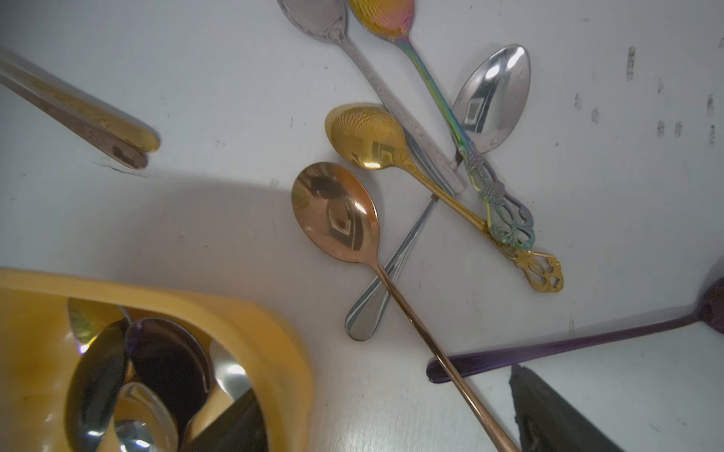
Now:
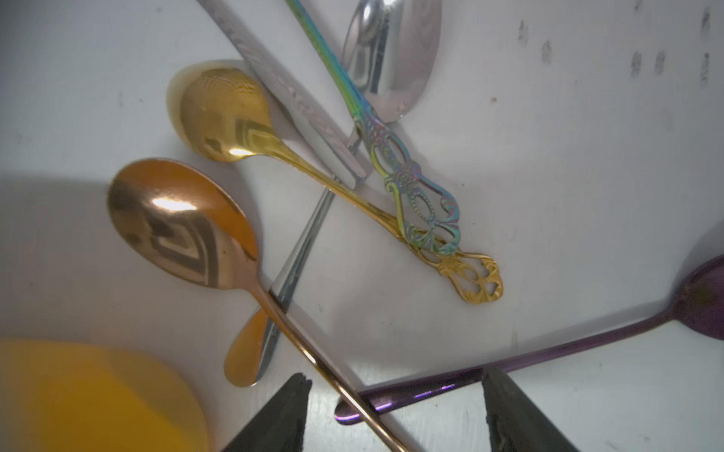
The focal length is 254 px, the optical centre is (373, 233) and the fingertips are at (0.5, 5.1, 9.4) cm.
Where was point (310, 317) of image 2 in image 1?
[411, 292]
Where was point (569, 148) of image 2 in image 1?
[612, 183]
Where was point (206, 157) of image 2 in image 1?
[353, 165]
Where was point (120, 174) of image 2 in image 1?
[305, 170]
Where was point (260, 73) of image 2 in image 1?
[395, 113]
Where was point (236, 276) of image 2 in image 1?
[365, 253]
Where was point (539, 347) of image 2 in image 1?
[592, 333]
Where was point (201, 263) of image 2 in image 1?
[350, 239]
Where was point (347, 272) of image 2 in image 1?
[443, 260]
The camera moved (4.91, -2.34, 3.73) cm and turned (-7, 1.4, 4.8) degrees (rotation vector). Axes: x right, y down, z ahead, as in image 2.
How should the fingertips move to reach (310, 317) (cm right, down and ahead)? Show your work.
Same point in image 1: (411, 292)
Lens distortion: small
With the camera's turn undone = (411, 292) rotated by (7, -1.4, -4.8) degrees = (407, 257)
Disparity in x = 407 - 310 = 97 px
Pixels from centre = 407 - 373 = 34 px
Depth = (focal length * move right - pixels from centre * move ahead) / disparity = (254 * 4.91 - 34 * 3.73) / 97 = (1247.14 - 126.82) / 97 = 1120.32 / 97 = 11.5 cm
Right of the camera: about -2.9 cm
Down from the camera: about 3.6 cm
From the fingertips = (right, down, depth) - fingertips = (-2.9, 3.6, 11.5) - (0.5, 5.1, 9.4) = (-3.4, -1.5, 2.1) cm
If I closed now, would that point be between the fingertips? no
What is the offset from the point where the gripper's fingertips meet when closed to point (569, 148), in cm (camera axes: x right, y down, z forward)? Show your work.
Same point in image 1: (612, 183)
Lens distortion: small
With the camera's turn undone = (612, 183) rotated by (7, -1.4, -4.8) degrees = (603, 131)
Disparity in x = 603 - 569 = 34 px
Pixels from centre = 603 - 373 = 230 px
Depth = (focal length * move right - pixels from centre * move ahead) / disparity = (254 * 4.91 - 230 * 3.73) / 34 = (1247.14 - 857.9) / 34 = 389.24 / 34 = 11.4 cm
Right of the camera: about 8.7 cm
Down from the camera: about -3.6 cm
From the fingertips = (right, down, depth) - fingertips = (8.7, -3.6, 11.4) - (0.5, 5.1, 9.4) = (8.2, -8.7, 2.0) cm
If I closed now, would that point be between the fingertips? no
